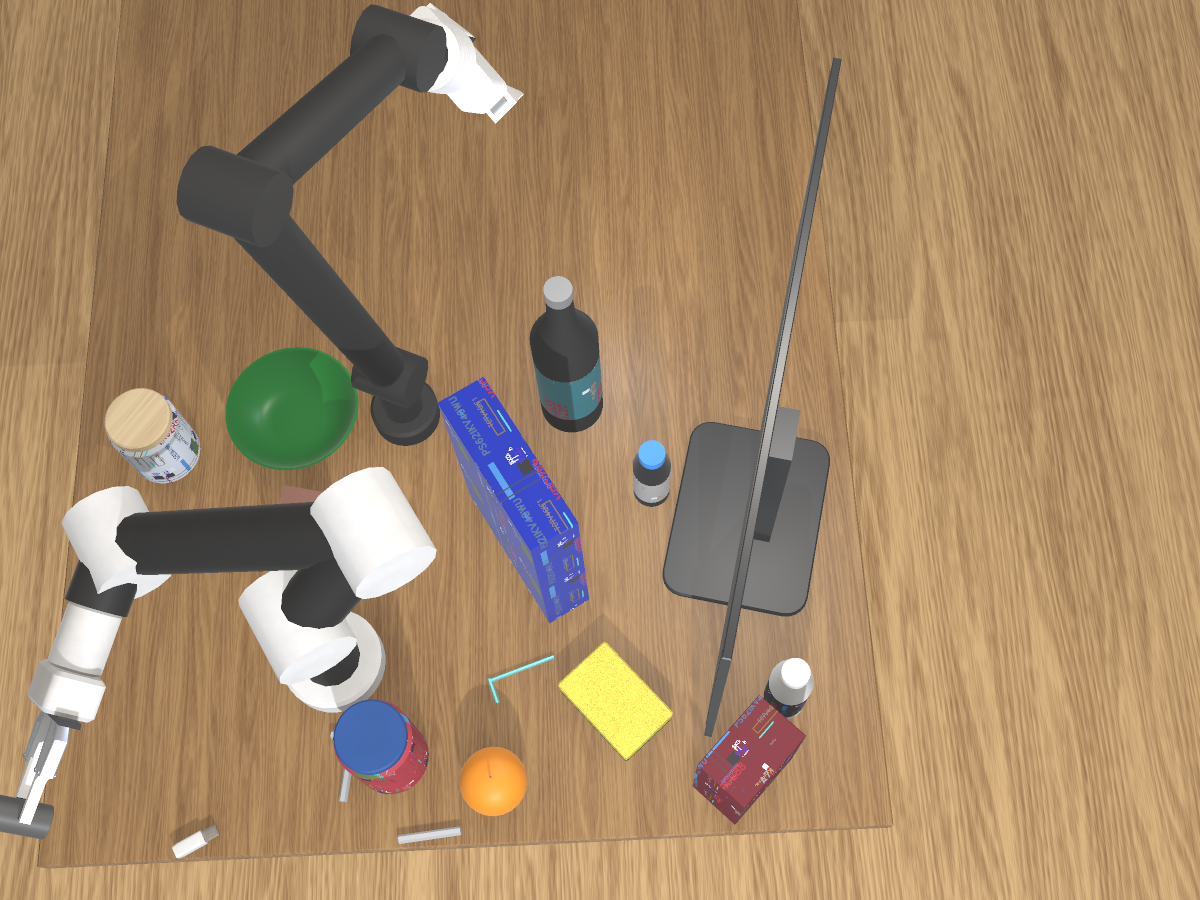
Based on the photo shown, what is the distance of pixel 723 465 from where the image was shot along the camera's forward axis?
166.9 centimetres

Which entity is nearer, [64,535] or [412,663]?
[412,663]

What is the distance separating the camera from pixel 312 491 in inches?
64.77

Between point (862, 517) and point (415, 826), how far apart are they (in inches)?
50.82

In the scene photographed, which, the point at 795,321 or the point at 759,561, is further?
the point at 795,321

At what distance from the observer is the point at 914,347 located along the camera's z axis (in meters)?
2.711

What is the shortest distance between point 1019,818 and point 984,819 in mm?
60

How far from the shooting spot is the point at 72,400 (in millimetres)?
2725

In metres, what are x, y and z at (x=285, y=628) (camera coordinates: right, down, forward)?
(-0.310, 0.176, 1.379)

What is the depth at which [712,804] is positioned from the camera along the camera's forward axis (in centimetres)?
153.6

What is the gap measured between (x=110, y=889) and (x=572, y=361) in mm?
1459

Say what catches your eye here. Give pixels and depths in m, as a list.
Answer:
- monitor (728, 482): 1.661 m
- plug (194, 841): 1.527 m

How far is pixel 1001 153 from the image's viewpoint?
9.389ft

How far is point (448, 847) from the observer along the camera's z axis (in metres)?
1.538

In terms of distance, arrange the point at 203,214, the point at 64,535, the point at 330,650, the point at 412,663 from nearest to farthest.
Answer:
the point at 203,214, the point at 330,650, the point at 412,663, the point at 64,535

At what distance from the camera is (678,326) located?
174.8cm

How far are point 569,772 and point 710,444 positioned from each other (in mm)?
420

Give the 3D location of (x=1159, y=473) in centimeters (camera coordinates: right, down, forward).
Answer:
(104.2, 4.4, 260.3)
